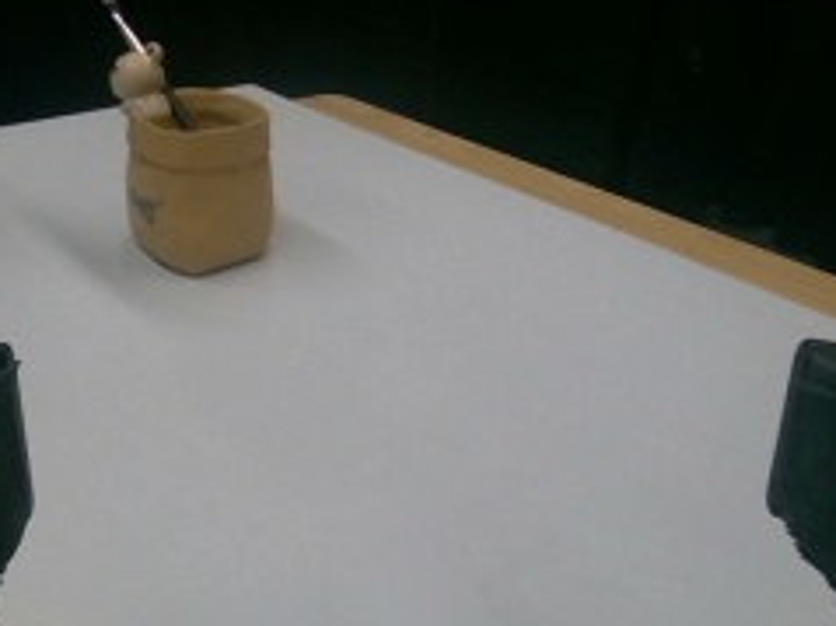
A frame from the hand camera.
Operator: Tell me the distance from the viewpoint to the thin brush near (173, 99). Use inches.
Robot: 15.8
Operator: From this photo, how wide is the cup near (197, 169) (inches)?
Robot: 2.9
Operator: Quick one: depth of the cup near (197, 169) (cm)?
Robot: 36.9
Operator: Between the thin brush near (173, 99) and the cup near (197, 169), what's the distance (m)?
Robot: 0.057
